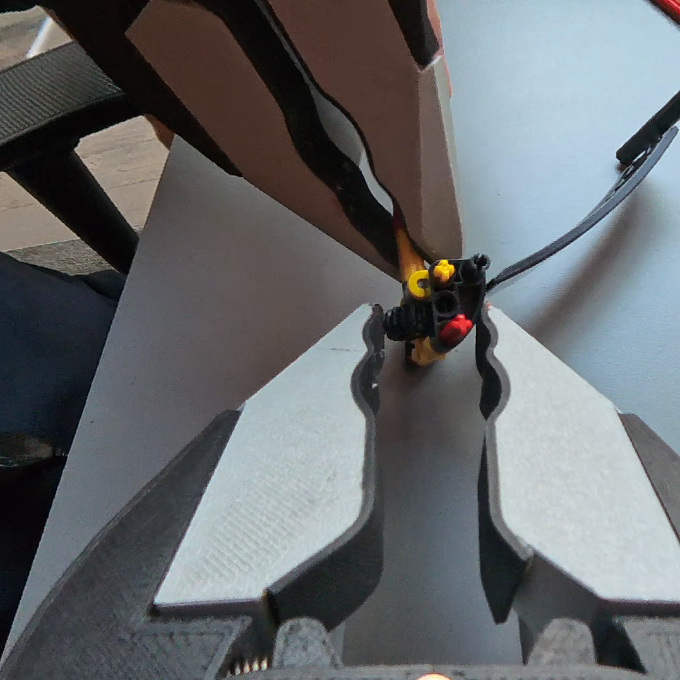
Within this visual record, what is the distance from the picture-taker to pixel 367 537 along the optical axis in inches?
2.83

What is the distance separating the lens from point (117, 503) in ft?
0.70

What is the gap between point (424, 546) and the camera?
0.507 ft

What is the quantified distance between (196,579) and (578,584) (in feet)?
0.16

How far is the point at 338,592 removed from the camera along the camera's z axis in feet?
0.23

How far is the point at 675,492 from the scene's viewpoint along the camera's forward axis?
69 millimetres

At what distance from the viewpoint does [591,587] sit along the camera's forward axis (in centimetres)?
5.9

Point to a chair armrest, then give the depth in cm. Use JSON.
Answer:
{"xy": [16, 120], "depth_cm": 41.4}

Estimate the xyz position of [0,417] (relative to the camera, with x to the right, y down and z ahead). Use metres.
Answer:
(-0.156, 0.038, 0.276)

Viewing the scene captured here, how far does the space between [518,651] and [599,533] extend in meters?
0.09

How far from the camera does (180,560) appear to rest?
0.07 m

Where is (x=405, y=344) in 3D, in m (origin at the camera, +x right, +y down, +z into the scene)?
(0.027, 0.002, 0.189)

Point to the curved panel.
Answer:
(581, 225)

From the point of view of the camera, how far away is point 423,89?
4.68 inches
